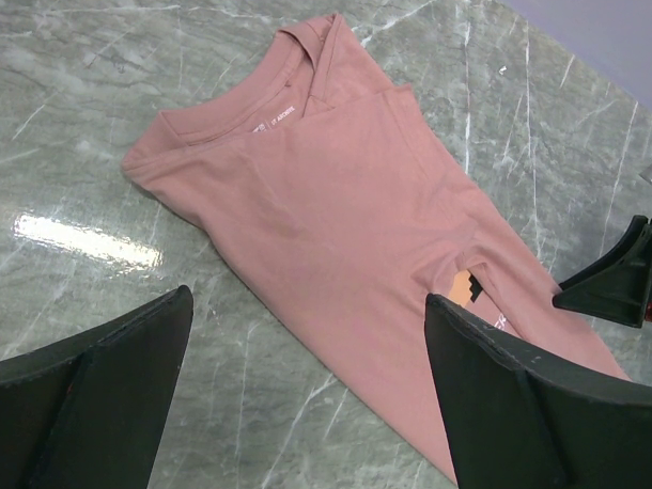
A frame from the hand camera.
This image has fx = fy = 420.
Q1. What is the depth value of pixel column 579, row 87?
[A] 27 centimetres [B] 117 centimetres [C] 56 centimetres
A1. C

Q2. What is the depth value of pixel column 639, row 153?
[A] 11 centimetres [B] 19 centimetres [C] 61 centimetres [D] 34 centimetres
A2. C

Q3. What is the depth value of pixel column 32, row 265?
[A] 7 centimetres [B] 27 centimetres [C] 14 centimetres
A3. B

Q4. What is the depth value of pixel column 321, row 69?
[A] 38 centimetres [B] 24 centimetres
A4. A

